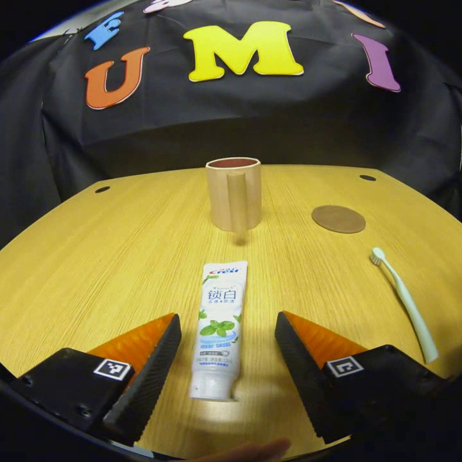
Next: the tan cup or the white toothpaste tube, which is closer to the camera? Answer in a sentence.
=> Pretty sure it's the white toothpaste tube.
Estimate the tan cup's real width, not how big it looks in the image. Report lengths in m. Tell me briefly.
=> Maybe 0.070 m.
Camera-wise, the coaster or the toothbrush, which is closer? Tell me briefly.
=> Looks like the toothbrush.
